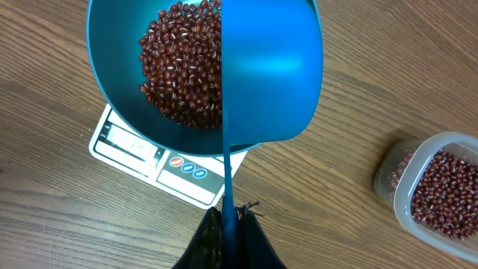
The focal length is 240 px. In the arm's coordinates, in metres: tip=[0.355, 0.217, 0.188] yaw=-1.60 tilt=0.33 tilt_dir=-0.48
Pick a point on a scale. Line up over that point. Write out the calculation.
Scale: pixel (184, 175)
Spot straight below the gripper: (236, 222)
Gap right in the image ≈ -0.033 m
Gap up in the image ≈ -0.034 m, after correcting for the viewing angle (in raw pixels, the point is above the landing spot)
Image right, in the arm's axes = (cos(yaw), sin(yaw)) = (cos(-1.60), sin(-1.60)) = (-0.029, -1.000)
Image up, in the arm's axes = (-sin(yaw), cos(yaw)) = (1.000, -0.029)
Move = gap right · image right + gap up · image up = -0.033 · (-0.029, -1.000) + (-0.034) · (1.000, -0.029) = (-0.033, 0.034) m
Goal = tip + move = (0.355, 0.217) + (-0.033, 0.034) = (0.322, 0.251) m
Length of the move = √((-0.033)² + 0.034²) = 0.047 m
Already lined up (within 0.02 m)? 0.047 ≥ 0.02, so no
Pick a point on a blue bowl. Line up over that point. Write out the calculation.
Blue bowl: pixel (118, 18)
Spot straight below the gripper: (236, 222)
Gap right in the image ≈ -0.077 m
Gap up in the image ≈ 0.112 m
Image right, in the arm's axes = (cos(yaw), sin(yaw)) = (cos(-1.60), sin(-1.60)) = (-0.029, -1.000)
Image up, in the arm's axes = (-sin(yaw), cos(yaw)) = (1.000, -0.029)
Move = gap right · image right + gap up · image up = -0.077 · (-0.029, -1.000) + 0.112 · (1.000, -0.029) = (0.114, 0.074) m
Goal = tip + move = (0.355, 0.217) + (0.114, 0.074) = (0.469, 0.291) m
Length of the move = √(0.114² + 0.074²) = 0.136 m
Already lined up (within 0.02 m)? 0.136 ≥ 0.02, so no
